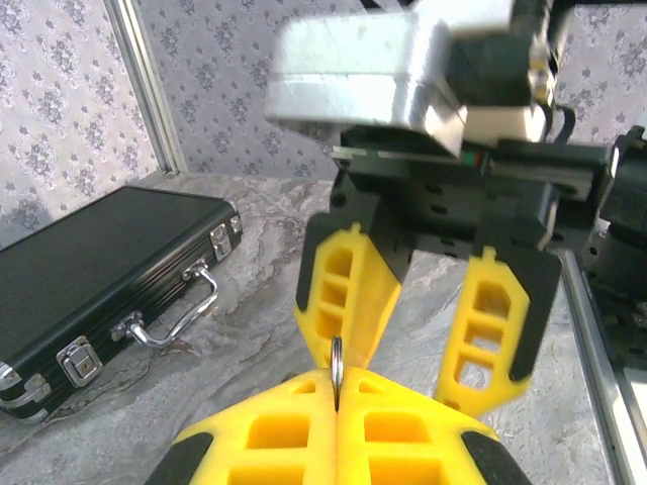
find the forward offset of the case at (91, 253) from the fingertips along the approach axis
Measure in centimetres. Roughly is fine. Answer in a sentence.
The fingertips would draw even with the case at (91, 253) after a forward move of 30 cm.
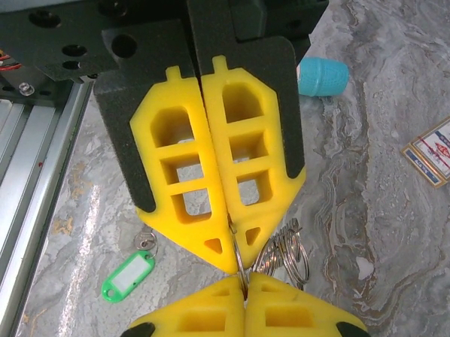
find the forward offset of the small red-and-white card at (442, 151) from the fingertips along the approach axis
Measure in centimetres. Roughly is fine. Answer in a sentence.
The fingertips would draw even with the small red-and-white card at (442, 151) after a forward move of 25 cm.
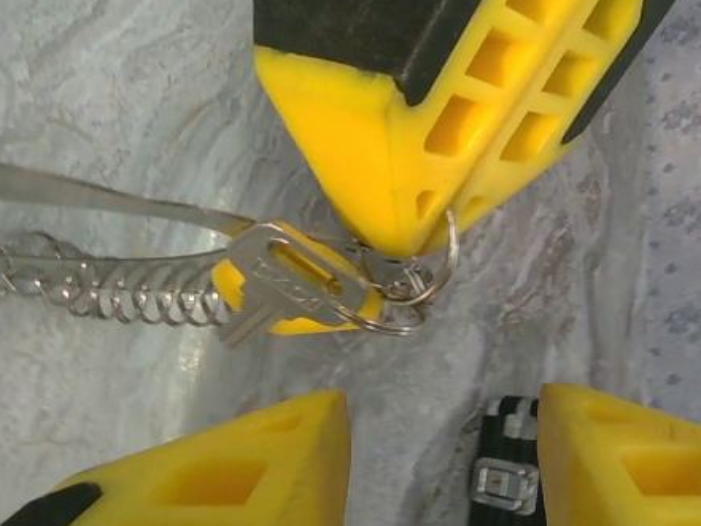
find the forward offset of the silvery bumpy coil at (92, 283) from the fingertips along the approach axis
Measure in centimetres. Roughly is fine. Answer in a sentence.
The fingertips would draw even with the silvery bumpy coil at (92, 283) after a forward move of 12 cm.
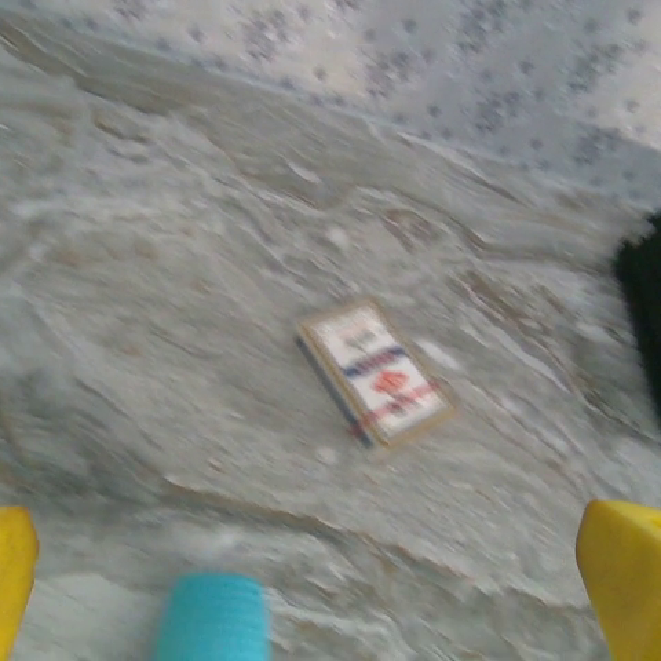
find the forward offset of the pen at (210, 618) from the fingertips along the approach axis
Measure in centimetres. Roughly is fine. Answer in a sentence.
The fingertips would draw even with the pen at (210, 618) after a forward move of 6 cm.
